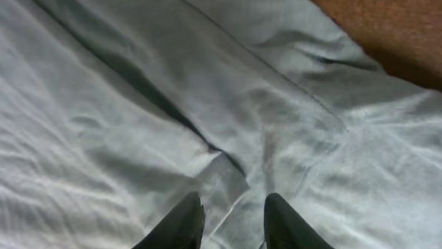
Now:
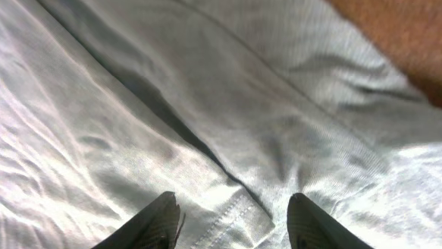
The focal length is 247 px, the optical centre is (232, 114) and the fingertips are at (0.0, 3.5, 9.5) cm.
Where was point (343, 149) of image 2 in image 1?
[309, 115]
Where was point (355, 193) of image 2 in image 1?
[322, 156]
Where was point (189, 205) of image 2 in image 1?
[176, 175]
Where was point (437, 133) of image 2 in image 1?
[385, 96]
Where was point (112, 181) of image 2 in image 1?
[104, 157]
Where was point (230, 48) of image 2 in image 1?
[203, 28]
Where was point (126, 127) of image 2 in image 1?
[114, 106]
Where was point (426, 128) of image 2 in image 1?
[376, 92]
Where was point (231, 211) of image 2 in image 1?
[212, 177]
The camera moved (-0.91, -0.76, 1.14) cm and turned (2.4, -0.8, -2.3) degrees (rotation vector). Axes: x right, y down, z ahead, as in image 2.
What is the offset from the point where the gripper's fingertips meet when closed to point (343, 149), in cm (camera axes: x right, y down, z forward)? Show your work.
Same point in image 1: (309, 115)
Lens distortion: small
With the camera's turn undone = (309, 115) rotated by (-2.4, 0.8, 2.3) degrees = (313, 129)
Disparity in x = 313 - 343 = -30 px
Pixels from centre = 313 - 232 = 81 px
Depth = (focal length * move right - pixels from centre * move ahead) / disparity = (247 * (-0.91) - 81 * 1.14) / (-30) = (-224.77 - 92.34) / (-30) = -317.11 / (-30) = 10.6 cm
Right of the camera = (x - centre x) * depth / focal length = (343 - 232) * 10.6 / 247 = 4.8 cm
Down from the camera = (y - centre y) * depth / focal length = (149 - 114) * 10.6 / 247 = 1.5 cm
Offset = (right, down, depth) - fingertips = (4.8, 1.5, 10.6) - (0.0, 3.5, 9.5) = (4.8, -2.0, 1.1) cm
Is that point where the fingertips would close? no
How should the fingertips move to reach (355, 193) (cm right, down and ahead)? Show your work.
Same point in image 1: (322, 156)
Lens distortion: small
With the camera's turn undone = (322, 156) rotated by (-2.4, 0.8, 2.3) degrees = (325, 171)
Disparity in x = 325 - 355 = -30 px
Pixels from centre = 325 - 232 = 93 px
Depth = (focal length * move right - pixels from centre * move ahead) / disparity = (247 * (-0.91) - 93 * 1.14) / (-30) = (-224.77 - 106.02) / (-30) = -330.79 / (-30) = 11.0 cm
Right of the camera = (x - centre x) * depth / focal length = (355 - 232) * 11.0 / 247 = 5.5 cm
Down from the camera = (y - centre y) * depth / focal length = (193 - 114) * 11.0 / 247 = 3.5 cm
Offset = (right, down, depth) - fingertips = (5.5, 3.5, 11.0) - (0.0, 3.5, 9.5) = (5.5, 0.0, 1.5) cm
Is that point where the fingertips would close? no
